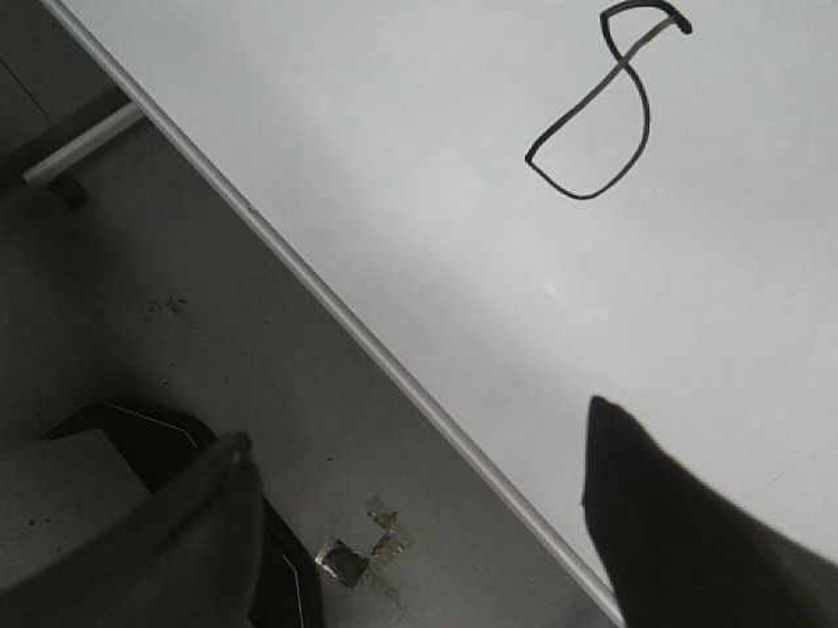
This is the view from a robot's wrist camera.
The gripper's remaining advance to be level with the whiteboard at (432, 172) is 277 millimetres.
